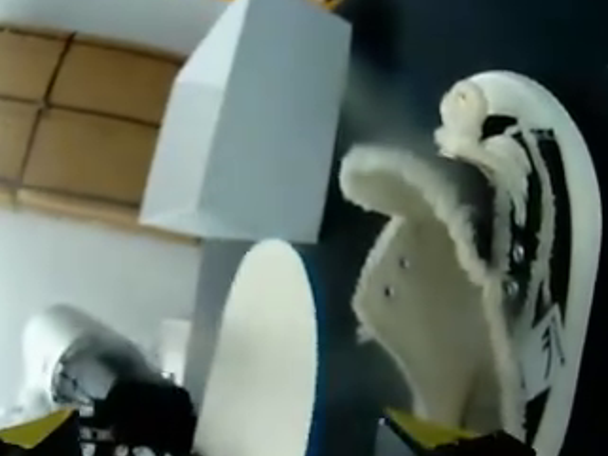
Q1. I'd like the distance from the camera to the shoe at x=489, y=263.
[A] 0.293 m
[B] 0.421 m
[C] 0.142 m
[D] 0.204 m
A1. [C]

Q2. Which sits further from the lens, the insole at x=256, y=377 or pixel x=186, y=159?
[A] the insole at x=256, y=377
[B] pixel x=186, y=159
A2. [B]

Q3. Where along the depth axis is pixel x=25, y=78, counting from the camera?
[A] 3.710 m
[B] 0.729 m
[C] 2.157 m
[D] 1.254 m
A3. [D]

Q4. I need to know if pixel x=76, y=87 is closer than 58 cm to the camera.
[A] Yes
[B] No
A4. [B]

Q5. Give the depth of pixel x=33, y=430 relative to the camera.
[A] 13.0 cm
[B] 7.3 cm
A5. [B]

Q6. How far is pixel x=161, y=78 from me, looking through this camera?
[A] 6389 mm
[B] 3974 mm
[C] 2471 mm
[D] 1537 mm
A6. [D]

